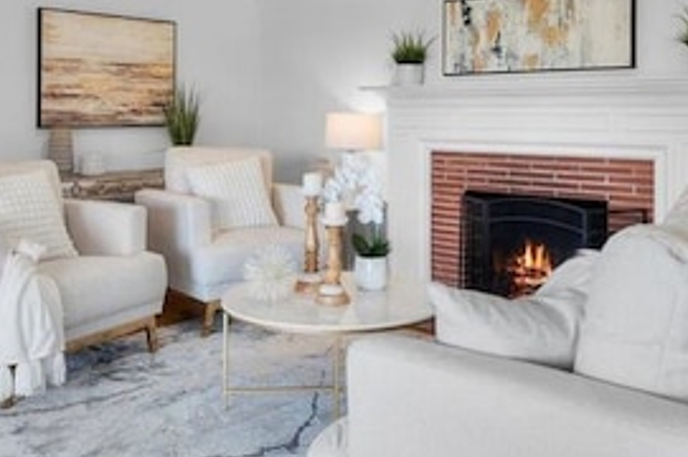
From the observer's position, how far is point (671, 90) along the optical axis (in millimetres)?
3813

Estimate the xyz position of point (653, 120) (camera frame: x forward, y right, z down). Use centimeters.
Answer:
(395, 159, -56)

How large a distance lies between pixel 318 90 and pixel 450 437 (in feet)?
14.3

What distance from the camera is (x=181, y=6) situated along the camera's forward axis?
547cm

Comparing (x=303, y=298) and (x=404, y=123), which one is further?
(x=404, y=123)

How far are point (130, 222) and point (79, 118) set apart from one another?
4.53 feet

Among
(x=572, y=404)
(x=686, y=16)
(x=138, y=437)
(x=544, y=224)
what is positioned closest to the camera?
(x=572, y=404)

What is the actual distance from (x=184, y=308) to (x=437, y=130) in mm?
1884

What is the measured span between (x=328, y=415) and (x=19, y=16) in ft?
10.3

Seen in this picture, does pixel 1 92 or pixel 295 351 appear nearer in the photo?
pixel 295 351

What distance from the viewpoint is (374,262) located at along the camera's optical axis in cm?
314

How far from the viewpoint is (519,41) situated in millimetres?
4451

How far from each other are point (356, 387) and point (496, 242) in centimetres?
324

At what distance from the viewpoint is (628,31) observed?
4.04m

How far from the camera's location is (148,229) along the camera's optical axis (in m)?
4.53

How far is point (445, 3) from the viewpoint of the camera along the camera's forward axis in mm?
4774

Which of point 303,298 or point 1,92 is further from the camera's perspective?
point 1,92

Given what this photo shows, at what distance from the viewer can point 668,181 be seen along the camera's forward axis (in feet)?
12.9

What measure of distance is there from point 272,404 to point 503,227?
201 cm

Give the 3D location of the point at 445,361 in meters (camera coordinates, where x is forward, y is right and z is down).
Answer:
(1.52, 0.19, 0.24)

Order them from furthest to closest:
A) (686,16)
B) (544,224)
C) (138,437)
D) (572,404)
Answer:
(544,224) > (686,16) > (138,437) > (572,404)

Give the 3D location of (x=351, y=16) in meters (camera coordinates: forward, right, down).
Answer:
(5.31, 0.06, -1.48)

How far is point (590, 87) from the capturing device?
13.5 feet
